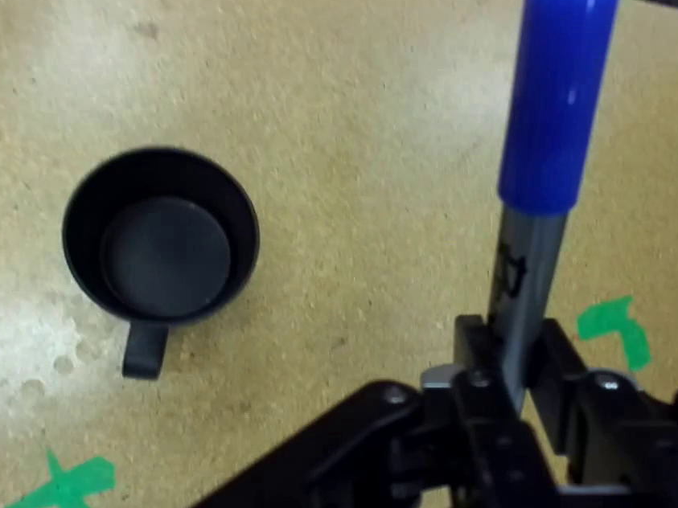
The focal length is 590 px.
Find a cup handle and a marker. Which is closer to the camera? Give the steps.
Cup handle: at (145, 341), depth ≈ 29.4 cm
Marker: at (568, 19), depth ≈ 10.8 cm
Compare the depths: 10.8 < 29.4
Answer: marker
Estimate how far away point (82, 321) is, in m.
0.340
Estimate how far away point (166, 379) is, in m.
0.351
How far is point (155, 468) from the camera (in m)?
0.345
